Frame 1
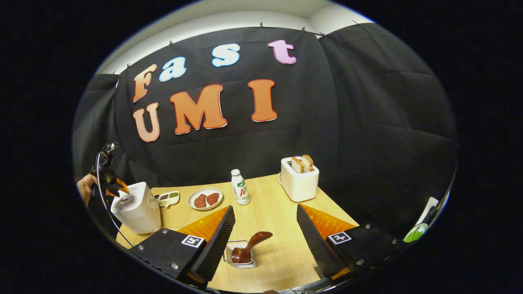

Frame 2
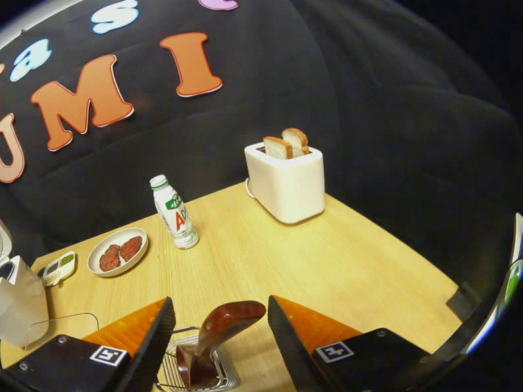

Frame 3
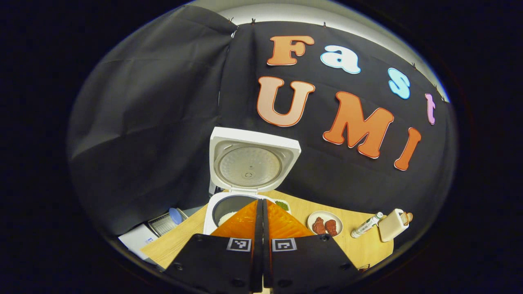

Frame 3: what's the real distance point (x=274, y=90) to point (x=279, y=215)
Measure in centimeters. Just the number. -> 74.2
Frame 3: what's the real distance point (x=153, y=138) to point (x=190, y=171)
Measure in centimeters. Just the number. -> 41.0
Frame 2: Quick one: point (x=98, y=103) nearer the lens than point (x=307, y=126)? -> Yes.
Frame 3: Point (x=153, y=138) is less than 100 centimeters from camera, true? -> Yes.
